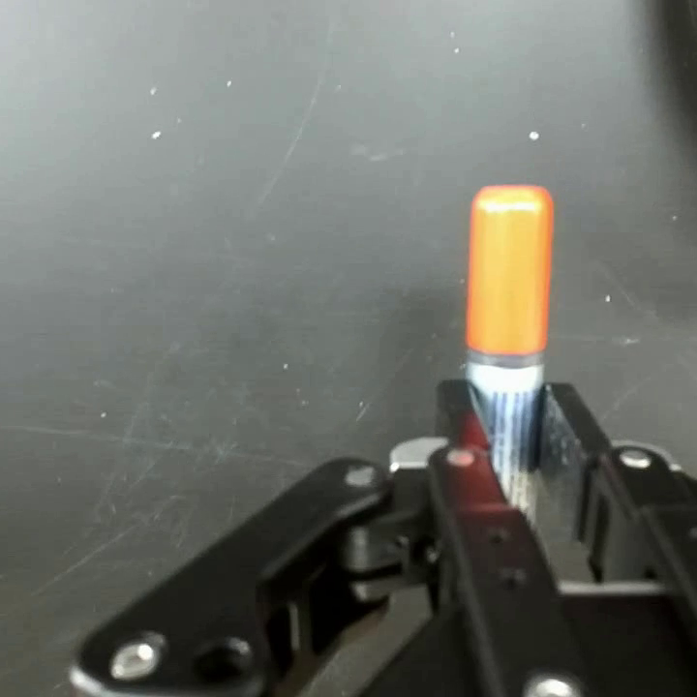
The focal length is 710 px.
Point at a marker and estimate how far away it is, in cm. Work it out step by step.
Position in the image: (510, 216)
Edge pixels: (467, 347), (544, 351)
Apparent span = √((544 - 467)² + (351 - 347)²) = 77 px
Actual span ≈ 1.8 cm
Distance from the camera = focal length · actual span / apparent span = 710 · 1.8 / 77 = 16.6 cm
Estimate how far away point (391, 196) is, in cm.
23.2
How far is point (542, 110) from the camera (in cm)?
22.8
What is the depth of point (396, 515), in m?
0.120
